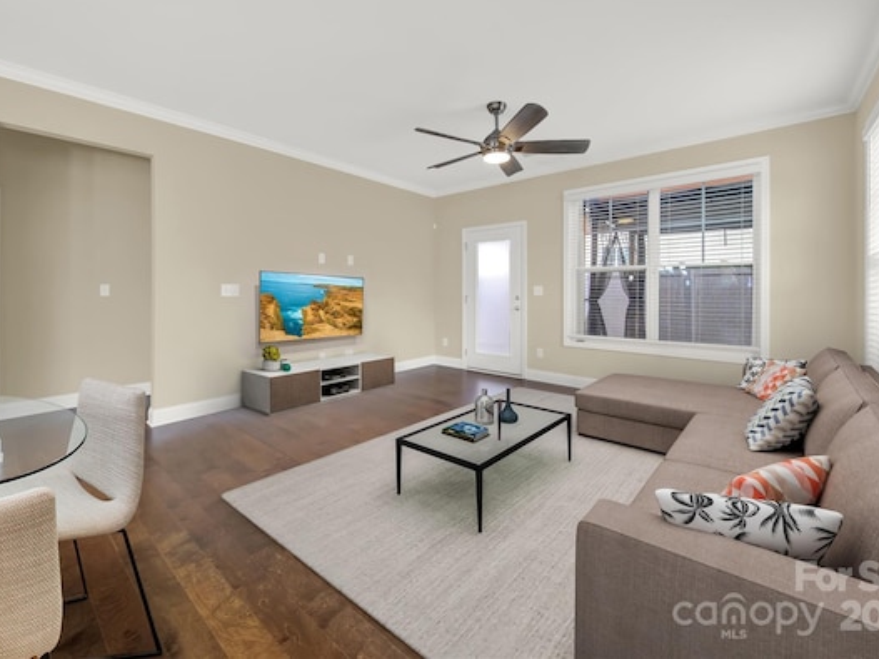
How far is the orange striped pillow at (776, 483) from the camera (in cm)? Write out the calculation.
Edge pixels: (728, 482), (827, 481)
True span ≈ 31.7 cm
Span in pixels = √((827 - 728)² + (482 - 481)²) = 99 px
Focal length ≈ 430 px
Depth = focal length · true span / span in pixels = 430 · 31.7 / 99 = 137.7 cm
